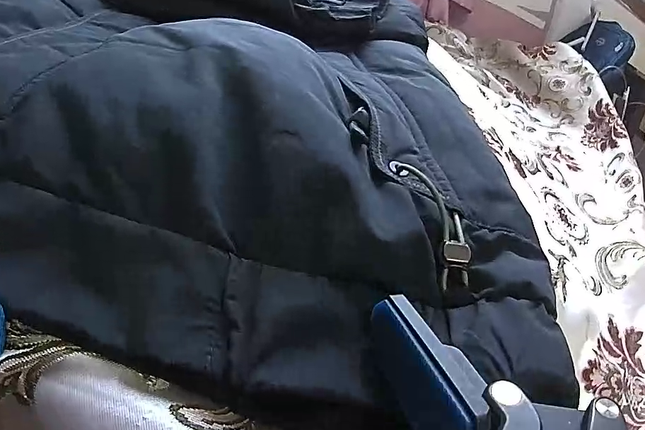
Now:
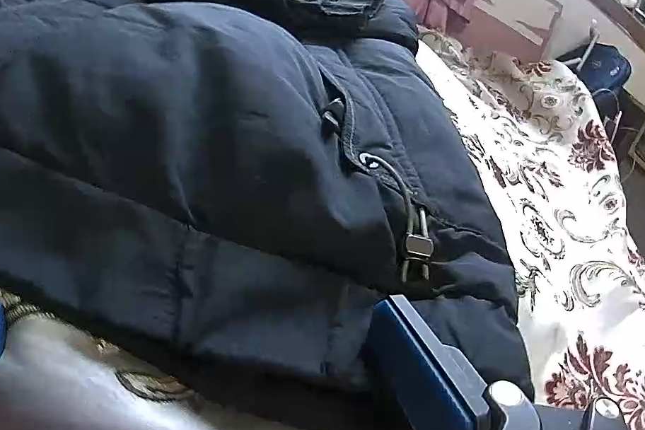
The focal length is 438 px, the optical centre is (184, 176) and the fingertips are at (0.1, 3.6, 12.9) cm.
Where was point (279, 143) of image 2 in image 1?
[312, 161]
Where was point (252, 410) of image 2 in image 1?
out of view
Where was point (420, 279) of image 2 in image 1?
[460, 285]
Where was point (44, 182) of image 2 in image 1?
[77, 219]
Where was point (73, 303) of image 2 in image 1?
[119, 344]
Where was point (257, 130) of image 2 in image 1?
[288, 149]
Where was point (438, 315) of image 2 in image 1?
[481, 320]
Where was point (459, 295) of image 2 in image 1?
[499, 298]
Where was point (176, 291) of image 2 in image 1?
[223, 323]
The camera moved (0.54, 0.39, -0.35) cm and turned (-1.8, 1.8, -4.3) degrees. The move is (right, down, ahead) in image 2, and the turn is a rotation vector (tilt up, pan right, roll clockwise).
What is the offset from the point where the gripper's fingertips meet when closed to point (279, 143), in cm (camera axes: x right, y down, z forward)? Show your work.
In image 1: (312, 161)
Lens distortion: too large to triangulate
Depth ≈ 13.9 cm
Right of the camera = (x − centre x) × depth / focal length = (279 − 184) × 13.9 / 438 = 3.0 cm
Down from the camera = (y − centre y) × depth / focal length = (143 − 176) × 13.9 / 438 = -1.0 cm
From the fingertips = (right, down, depth) − fingertips = (3.0, -1.0, 13.9) − (0.1, 3.6, 12.9) = (2.9, -4.6, 1.0) cm
If I closed now, would that point be between the fingertips? no
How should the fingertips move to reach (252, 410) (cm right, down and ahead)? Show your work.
In image 1: out of view, so can't triangulate
Depth ≈ 12.3 cm
Right of the camera ≈ 2.2 cm
Down from the camera ≈ 7.4 cm
From the fingertips = (right, down, depth) − fingertips = (2.2, 7.4, 12.3) − (0.1, 3.6, 12.9) = (2.1, 3.8, -0.6) cm
If I closed now, would that point be between the fingertips? no
